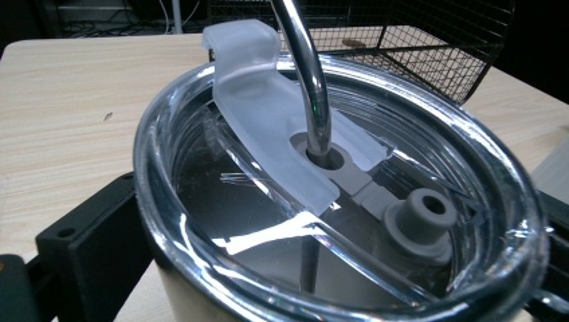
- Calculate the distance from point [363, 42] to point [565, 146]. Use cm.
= 43.6
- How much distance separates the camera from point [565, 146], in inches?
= 9.1
